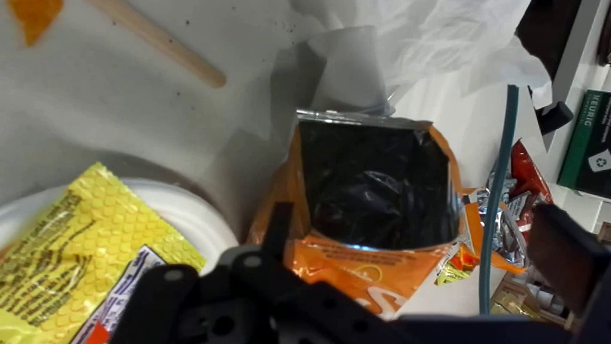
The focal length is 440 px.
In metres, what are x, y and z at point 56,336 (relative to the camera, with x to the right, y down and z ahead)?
(-0.084, 0.056, 0.153)

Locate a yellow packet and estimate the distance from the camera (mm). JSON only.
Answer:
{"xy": [56, 278], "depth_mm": 147}

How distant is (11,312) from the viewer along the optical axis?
140 millimetres

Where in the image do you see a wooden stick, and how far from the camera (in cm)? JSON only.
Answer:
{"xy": [140, 21], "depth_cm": 16.1}

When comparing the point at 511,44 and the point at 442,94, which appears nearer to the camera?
the point at 511,44

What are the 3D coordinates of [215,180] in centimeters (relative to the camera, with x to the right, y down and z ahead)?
(-4.2, 0.4, 20.8)

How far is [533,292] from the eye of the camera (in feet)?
2.773

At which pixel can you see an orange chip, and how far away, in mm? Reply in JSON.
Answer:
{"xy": [33, 3], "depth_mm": 136}

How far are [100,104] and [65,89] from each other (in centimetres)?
1.2

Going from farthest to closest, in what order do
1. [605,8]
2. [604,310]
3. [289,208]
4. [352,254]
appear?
[605,8], [352,254], [289,208], [604,310]

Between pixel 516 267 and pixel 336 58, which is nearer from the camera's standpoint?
pixel 336 58

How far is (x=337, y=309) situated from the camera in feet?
0.293

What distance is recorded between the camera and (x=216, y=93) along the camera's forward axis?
19.6 centimetres

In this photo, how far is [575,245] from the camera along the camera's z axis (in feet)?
0.417

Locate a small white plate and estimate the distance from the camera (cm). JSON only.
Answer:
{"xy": [190, 200], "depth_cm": 17.9}

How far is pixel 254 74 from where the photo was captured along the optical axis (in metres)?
0.210

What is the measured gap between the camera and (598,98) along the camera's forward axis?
1.064 m

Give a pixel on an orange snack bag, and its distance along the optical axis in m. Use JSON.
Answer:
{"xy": [373, 183], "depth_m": 0.186}

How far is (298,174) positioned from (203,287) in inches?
3.14

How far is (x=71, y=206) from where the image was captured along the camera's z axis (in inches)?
5.52

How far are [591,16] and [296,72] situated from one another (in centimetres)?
100.0
